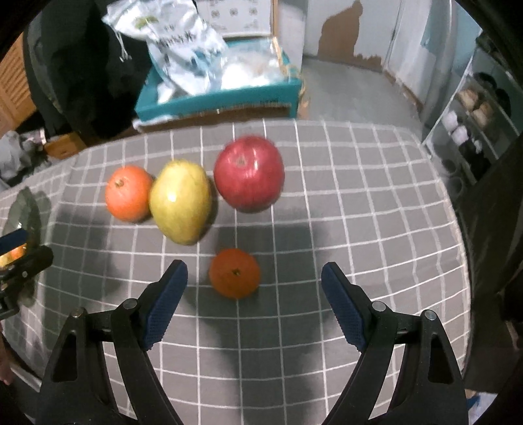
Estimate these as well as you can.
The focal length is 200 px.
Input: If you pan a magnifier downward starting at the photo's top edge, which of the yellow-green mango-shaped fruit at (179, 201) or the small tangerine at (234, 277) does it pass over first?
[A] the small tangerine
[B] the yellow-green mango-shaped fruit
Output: [B]
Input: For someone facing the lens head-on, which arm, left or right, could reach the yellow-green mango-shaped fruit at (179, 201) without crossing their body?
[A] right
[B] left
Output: [A]
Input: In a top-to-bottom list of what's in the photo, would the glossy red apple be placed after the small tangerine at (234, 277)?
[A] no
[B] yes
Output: [A]
